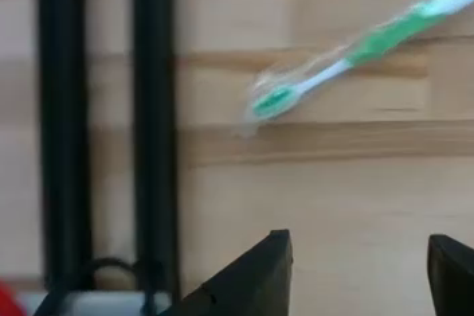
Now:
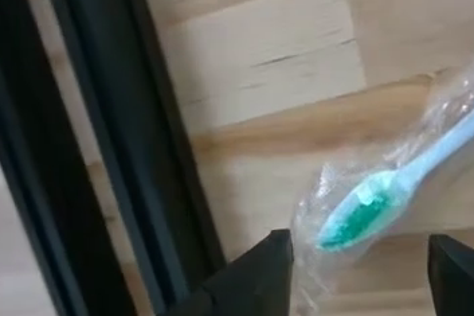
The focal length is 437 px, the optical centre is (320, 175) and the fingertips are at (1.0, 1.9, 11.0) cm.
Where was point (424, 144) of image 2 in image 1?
[307, 77]
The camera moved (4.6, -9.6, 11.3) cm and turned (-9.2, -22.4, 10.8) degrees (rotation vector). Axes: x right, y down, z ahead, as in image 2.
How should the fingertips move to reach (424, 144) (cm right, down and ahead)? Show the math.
Match in image 1: (307, 77)
Lens distortion: small
With the camera's turn undone = (307, 77) rotated by (9.2, 22.4, -10.8) degrees = (460, -22)
Disparity in y = -22 − 144 = -166 px
Pixels from centre = -22 − 175 = -197 px
Depth = (focal length × move down − pixels from centre × move ahead) / disparity = (437 × (-9.6) − (-197) × 11.3) / (-166) = (-4195.2 − (-2226.1)) / (-166) = -1969.1 / (-166) = 11.9 cm
Right of the camera = (x − centre x) × depth / focal length = (424 − 320) × 11.9 / 437 = 2.8 cm
Down from the camera = (y − centre y) × depth / focal length = (144 − 175) × 11.9 / 437 = -0.8 cm
Offset = (right, down, depth) − fingertips = (2.8, -0.8, 11.9) − (1.0, 1.9, 11.0) = (1.8, -2.7, 0.9) cm
Between the fingers? no
